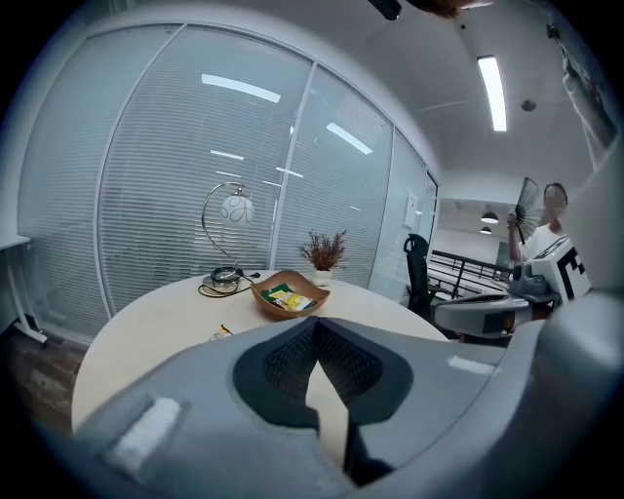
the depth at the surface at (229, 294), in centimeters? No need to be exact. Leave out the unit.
47

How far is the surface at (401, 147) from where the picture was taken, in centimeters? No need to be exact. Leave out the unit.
144

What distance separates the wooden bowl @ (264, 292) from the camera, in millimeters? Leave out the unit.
463

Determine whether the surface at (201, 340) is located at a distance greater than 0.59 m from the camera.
nope

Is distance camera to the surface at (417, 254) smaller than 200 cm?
yep

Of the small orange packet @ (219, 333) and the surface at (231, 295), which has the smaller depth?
small orange packet @ (219, 333)

